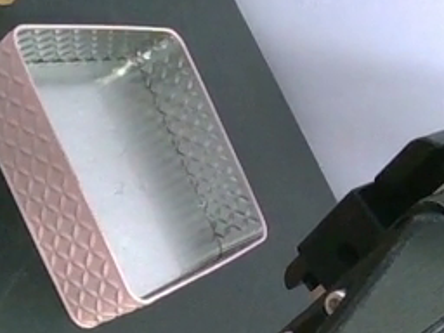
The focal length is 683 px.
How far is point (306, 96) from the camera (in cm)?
77.7
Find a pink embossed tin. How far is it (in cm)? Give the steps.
Position in the image: (113, 160)
Endpoints: (56, 25), (176, 289)
Apparent size = sqrt((176 - 56)**2 + (289 - 25)**2) = 290 px
True size ~ 18.8 cm
Depth = focal length * true size / apparent size = 683 * 18.8 / 290 = 44.3 cm
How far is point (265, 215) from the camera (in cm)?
62.9
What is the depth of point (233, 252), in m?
0.513
